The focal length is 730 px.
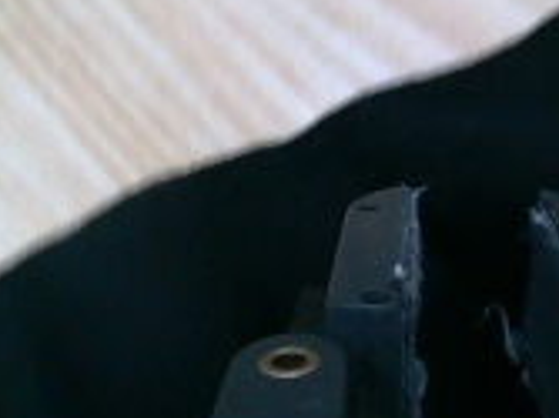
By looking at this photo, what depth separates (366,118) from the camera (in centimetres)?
12.8

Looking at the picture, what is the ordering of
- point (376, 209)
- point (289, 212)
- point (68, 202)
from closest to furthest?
point (376, 209), point (289, 212), point (68, 202)

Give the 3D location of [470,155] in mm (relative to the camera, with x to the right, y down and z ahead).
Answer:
(31, -9, 115)

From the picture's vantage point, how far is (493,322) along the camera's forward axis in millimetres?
98

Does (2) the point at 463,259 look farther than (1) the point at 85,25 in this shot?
No

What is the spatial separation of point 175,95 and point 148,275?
0.048 m

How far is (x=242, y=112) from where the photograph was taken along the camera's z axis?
147 mm

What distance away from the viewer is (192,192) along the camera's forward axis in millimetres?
125

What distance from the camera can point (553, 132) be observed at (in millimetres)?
118

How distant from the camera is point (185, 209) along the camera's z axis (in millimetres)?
123

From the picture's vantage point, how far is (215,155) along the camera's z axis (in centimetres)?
14.1

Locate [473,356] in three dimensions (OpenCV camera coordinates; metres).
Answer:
(0.026, 0.020, 0.096)

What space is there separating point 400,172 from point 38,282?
2.29 inches

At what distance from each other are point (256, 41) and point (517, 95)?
2.25 inches

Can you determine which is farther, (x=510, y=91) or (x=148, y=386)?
(x=510, y=91)

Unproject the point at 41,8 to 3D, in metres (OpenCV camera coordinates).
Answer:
(-0.050, -0.044, 0.171)

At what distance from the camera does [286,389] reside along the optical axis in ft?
0.222

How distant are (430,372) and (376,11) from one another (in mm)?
86

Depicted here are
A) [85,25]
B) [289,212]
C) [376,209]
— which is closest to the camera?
[376,209]

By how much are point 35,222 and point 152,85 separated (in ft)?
0.116

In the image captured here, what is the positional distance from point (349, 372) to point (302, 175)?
0.058 meters

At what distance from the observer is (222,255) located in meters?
0.117
